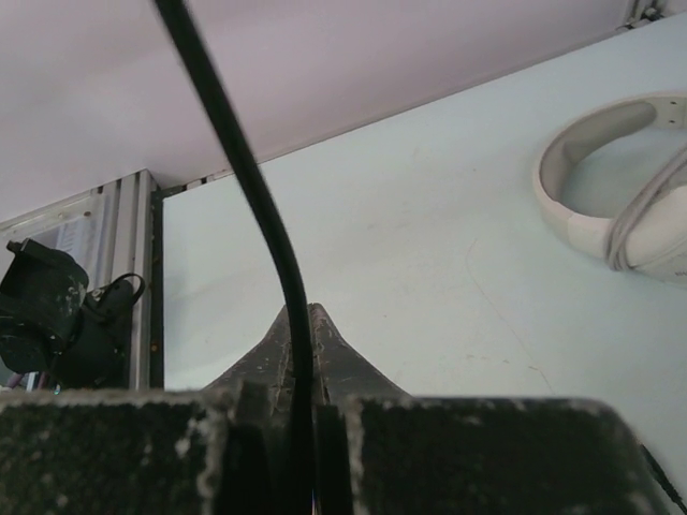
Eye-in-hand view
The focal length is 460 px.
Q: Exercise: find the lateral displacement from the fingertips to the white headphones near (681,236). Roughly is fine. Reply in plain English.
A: Probably 258 mm right.
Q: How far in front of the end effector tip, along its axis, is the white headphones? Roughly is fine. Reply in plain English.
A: About 128 mm.
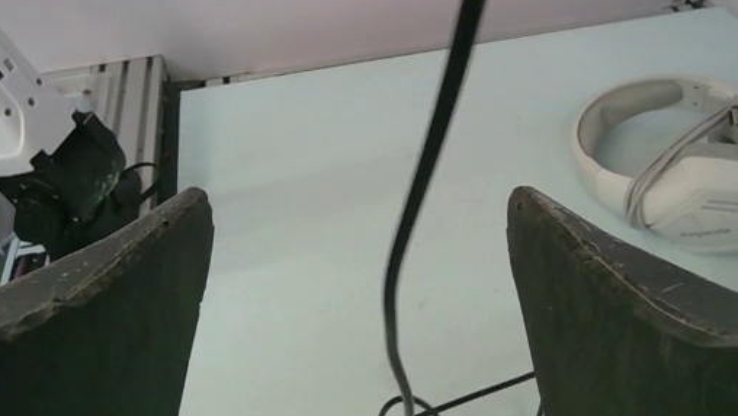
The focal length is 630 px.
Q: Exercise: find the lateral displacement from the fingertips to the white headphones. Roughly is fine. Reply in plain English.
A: Probably 283 mm right.
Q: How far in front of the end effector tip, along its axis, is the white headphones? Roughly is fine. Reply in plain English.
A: About 177 mm.
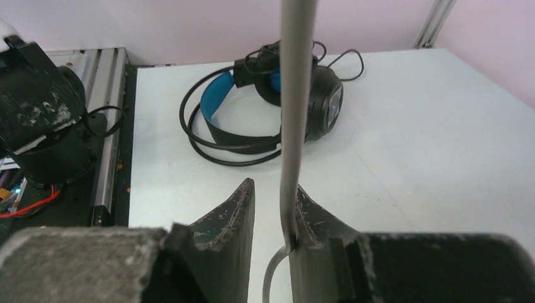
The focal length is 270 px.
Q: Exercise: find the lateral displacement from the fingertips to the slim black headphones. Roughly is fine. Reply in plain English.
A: Probably 18 mm left.
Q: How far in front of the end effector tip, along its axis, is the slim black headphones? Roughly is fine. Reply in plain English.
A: About 263 mm.
